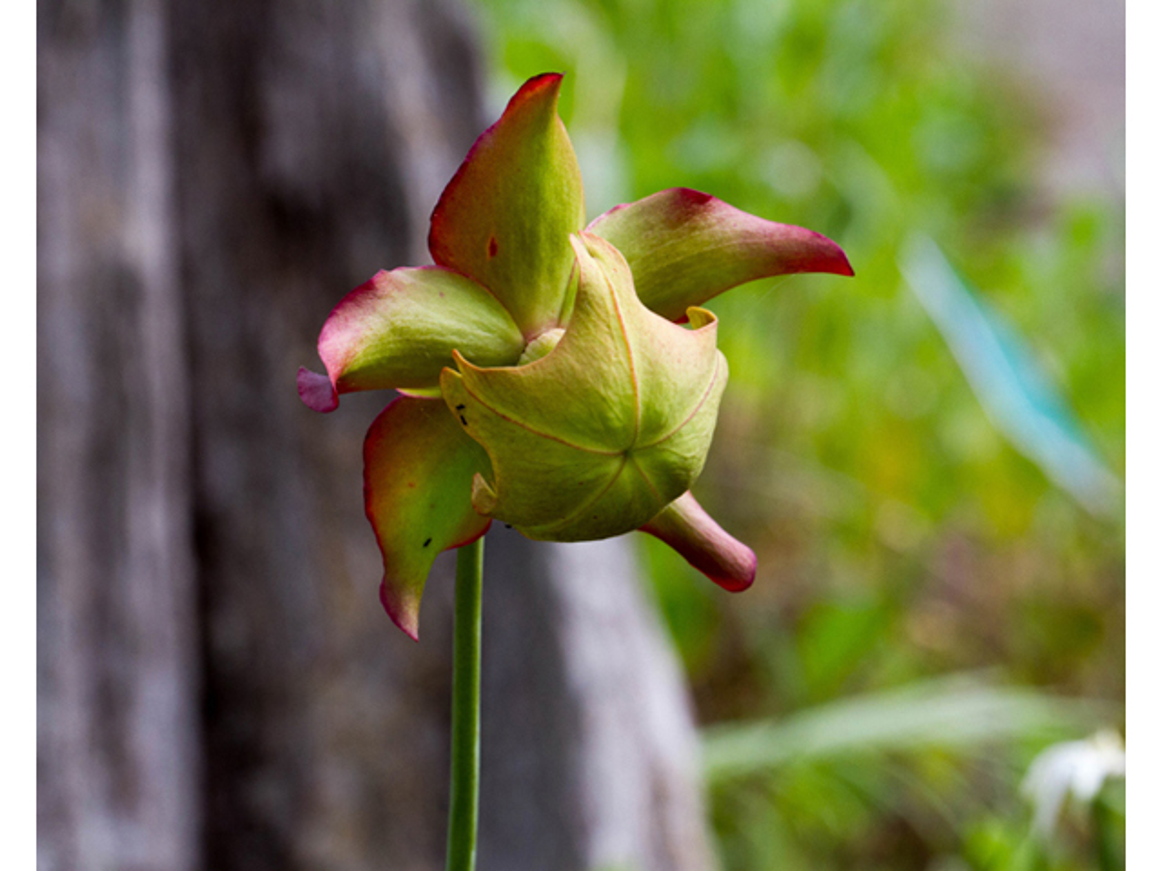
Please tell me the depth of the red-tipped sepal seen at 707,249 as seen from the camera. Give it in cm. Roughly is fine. 16
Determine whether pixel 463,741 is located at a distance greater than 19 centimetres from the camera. no
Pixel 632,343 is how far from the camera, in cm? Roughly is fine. 14
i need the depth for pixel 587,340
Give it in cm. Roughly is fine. 14
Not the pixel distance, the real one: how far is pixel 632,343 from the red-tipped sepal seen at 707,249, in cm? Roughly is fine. 2
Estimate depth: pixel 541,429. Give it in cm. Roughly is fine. 14
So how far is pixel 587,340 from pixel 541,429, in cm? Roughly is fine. 1
